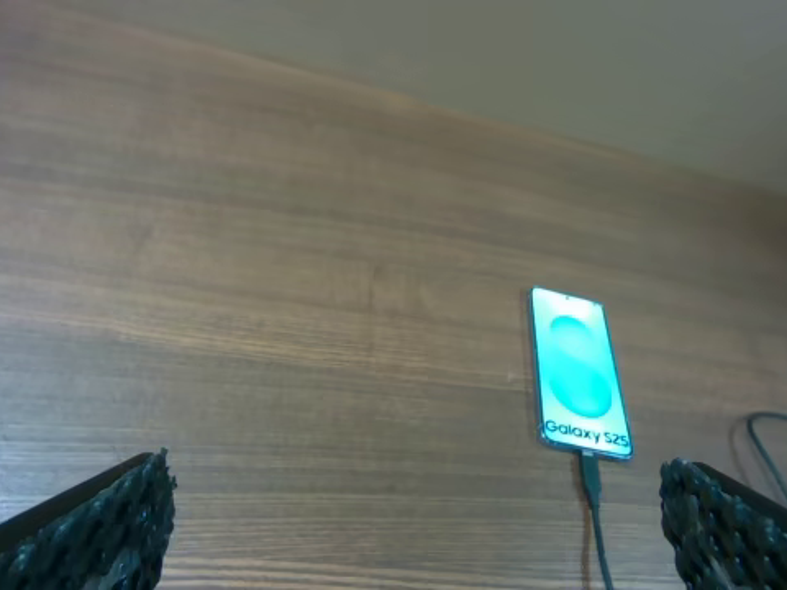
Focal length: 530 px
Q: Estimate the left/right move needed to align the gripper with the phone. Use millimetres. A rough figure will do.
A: Right 113 mm.
